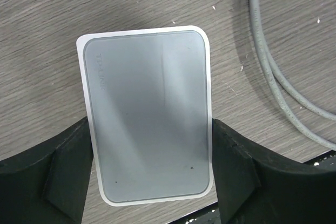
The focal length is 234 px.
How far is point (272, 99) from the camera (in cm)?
21.2
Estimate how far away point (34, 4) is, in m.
0.17
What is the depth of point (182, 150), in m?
0.13
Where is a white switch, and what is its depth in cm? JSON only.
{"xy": [148, 89], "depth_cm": 12.6}
